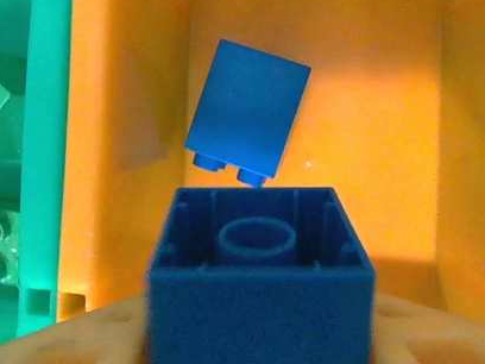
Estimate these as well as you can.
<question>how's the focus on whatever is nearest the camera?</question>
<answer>soft and a bit blurry</answer>
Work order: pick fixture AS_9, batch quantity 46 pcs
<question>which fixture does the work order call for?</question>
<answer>The work order calls for fixture AS_9.</answer>
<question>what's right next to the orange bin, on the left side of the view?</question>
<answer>A green plastic bin or surface sits next to it on the left.</answer>
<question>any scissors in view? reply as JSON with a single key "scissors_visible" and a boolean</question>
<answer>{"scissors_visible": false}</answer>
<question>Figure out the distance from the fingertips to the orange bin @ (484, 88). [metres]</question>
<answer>0.095 meters</answer>
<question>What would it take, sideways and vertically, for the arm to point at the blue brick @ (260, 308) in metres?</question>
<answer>0.000 meters right, 0.023 meters up</answer>
